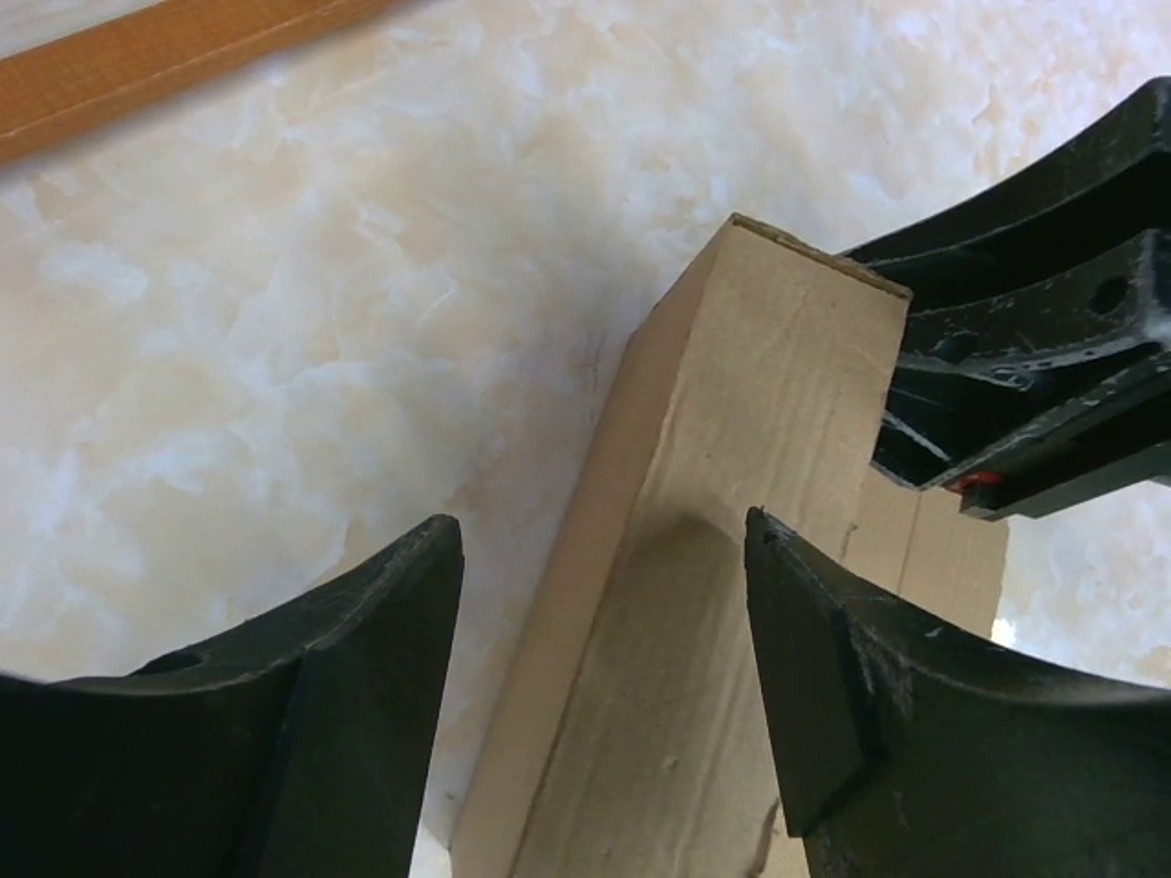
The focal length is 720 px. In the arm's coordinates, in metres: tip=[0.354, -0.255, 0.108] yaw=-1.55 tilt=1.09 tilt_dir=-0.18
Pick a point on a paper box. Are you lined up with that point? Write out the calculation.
Paper box: pixel (714, 604)
Where the gripper would land, going straight down: (504, 546)
Error right in the image ≈ 0.024 m
Error up in the image ≈ -0.015 m
Image right, in the arm's axes = (cos(yaw), sin(yaw)) = (cos(-1.55), sin(-1.55)) = (0.021, -1.000)
Image up, in the arm's axes = (-sin(yaw), cos(yaw)) = (1.000, 0.021)
Move = error right * image right + error up * image up = 0.024 * (0.021, -1.000) + (-0.015) * (1.000, 0.021) = (-0.014, -0.024) m
Target = tip + move = (0.354, -0.255) + (-0.014, -0.024) = (0.340, -0.279) m
Distance to move = sqrt((-0.014)^2 + (-0.024)^2) = 0.028 m
Lined up (within 0.02 m)? 0.028 >= 0.02, so no
